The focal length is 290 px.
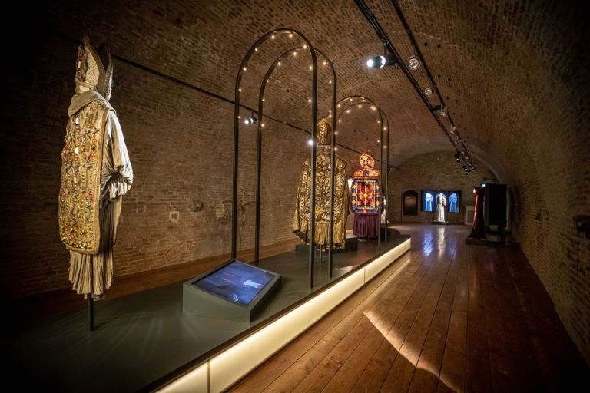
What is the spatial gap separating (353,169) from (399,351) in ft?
38.2

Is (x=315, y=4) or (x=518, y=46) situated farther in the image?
(x=315, y=4)

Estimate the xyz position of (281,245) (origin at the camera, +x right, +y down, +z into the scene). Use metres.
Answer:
(-0.40, 1.47, 8.70)

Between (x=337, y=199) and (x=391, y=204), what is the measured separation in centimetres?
1589

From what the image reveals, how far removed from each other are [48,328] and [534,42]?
563cm

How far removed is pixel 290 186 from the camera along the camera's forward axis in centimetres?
944

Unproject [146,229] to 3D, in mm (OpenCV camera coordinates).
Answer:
(-2759, 620, 5359)

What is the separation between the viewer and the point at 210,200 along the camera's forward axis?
660 cm

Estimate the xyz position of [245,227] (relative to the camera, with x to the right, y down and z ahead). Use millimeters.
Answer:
(-1300, 816, 7574)

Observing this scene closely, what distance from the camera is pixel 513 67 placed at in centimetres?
431

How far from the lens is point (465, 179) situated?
18250 millimetres

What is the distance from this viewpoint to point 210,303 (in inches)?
99.9

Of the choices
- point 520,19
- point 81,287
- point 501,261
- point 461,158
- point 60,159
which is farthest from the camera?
point 461,158

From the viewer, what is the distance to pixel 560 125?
362 cm

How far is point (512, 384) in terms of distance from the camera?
7.72ft

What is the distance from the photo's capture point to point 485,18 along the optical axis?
13.0ft

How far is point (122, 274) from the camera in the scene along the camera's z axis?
504 cm

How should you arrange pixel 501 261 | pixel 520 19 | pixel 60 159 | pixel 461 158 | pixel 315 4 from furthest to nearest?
pixel 461 158, pixel 501 261, pixel 315 4, pixel 60 159, pixel 520 19

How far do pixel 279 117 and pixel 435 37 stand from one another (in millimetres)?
4144

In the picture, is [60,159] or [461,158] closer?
[60,159]

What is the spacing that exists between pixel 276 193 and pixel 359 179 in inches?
98.5

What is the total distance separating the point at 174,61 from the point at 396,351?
547 centimetres

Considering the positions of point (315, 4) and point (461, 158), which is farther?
point (461, 158)
